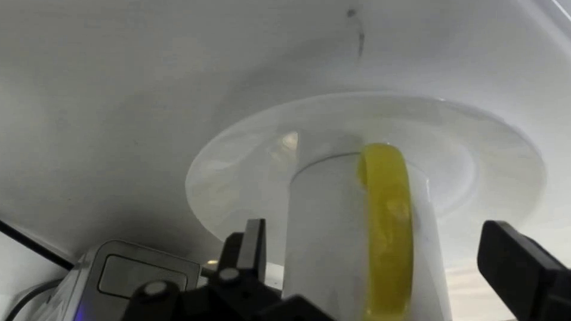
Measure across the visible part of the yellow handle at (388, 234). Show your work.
Real size ≈ 1.7 cm
Edges: (368, 235), (412, 233)
Apparent size = √((412 - 368)² + (235 - 233)²) = 44 px
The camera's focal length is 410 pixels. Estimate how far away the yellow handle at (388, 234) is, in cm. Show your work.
Distance = focal length · real size / apparent size = 410 · 1.7 / 44 = 15.8 cm
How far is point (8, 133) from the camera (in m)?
0.216
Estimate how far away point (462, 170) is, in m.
0.215
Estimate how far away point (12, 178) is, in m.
0.256
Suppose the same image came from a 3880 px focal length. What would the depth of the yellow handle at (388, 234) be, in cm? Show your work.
Distance = focal length · real size / apparent size = 3880 · 1.7 / 44 = 149.9 cm
